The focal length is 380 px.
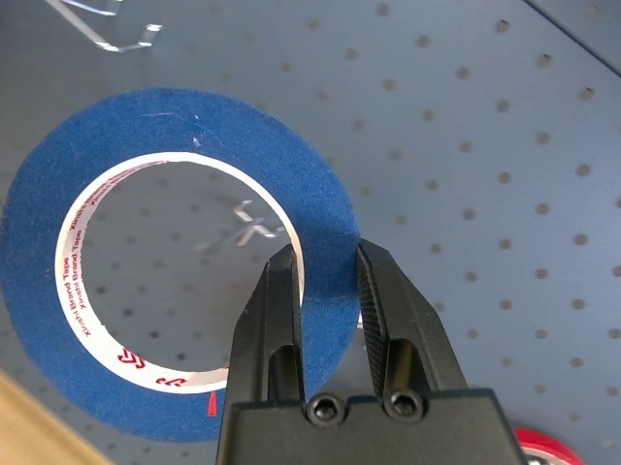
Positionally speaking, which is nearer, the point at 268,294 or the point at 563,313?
the point at 268,294

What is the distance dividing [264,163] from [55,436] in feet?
1.041

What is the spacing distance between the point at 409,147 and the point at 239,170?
0.179 meters

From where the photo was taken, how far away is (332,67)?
0.845ft

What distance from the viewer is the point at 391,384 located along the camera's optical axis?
8.8 centimetres

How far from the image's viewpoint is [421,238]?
28.2 cm

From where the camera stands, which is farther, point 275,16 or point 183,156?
point 275,16

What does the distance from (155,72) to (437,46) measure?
193mm

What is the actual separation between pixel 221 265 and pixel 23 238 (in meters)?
0.169

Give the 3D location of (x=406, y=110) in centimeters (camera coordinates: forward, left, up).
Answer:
(26.2, -6.9, 8.3)

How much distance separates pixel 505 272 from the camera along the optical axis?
282 mm

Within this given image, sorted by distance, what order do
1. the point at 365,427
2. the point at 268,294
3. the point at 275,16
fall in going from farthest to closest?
the point at 275,16 → the point at 268,294 → the point at 365,427

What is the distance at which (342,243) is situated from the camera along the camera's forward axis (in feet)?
0.419

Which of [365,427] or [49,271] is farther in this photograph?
[49,271]

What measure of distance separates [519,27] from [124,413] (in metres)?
0.302

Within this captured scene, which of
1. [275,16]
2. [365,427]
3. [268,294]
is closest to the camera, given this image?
[365,427]

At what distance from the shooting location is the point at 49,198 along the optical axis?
0.121 m

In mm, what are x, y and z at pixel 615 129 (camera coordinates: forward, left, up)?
(250, -205, 68)

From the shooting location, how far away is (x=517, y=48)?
0.247 meters

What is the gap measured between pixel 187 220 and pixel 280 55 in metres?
0.134

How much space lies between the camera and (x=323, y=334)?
0.132 metres

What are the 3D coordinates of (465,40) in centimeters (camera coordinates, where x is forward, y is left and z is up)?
(24.9, -10.5, 12.6)

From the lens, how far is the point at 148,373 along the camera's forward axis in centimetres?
13.7
